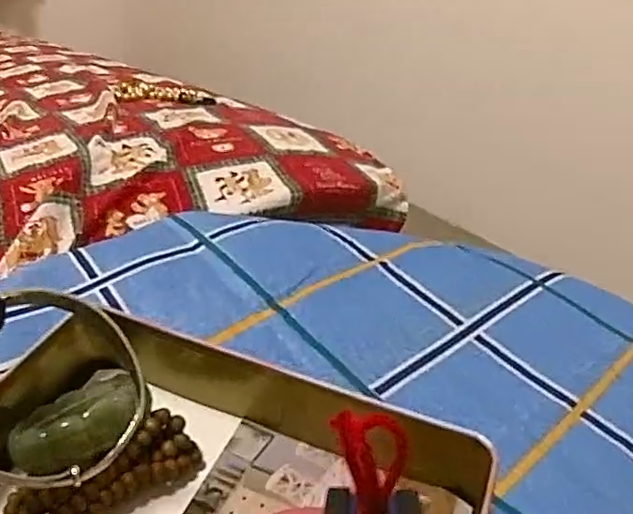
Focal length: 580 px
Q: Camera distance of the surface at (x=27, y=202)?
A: 42.3 cm
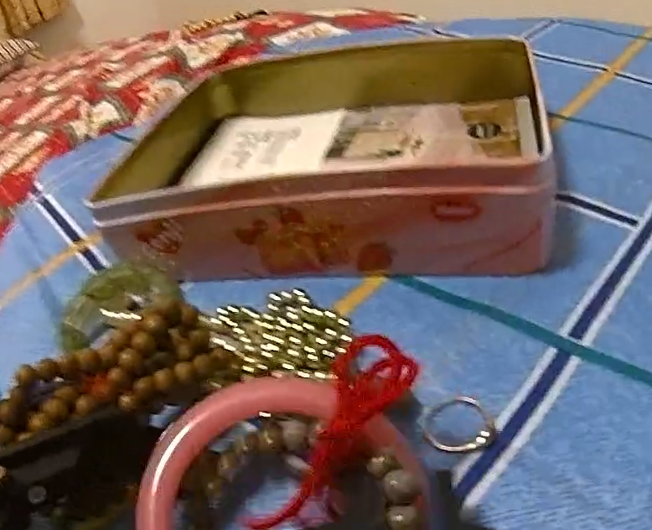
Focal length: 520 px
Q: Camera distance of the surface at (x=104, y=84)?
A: 57.3 cm
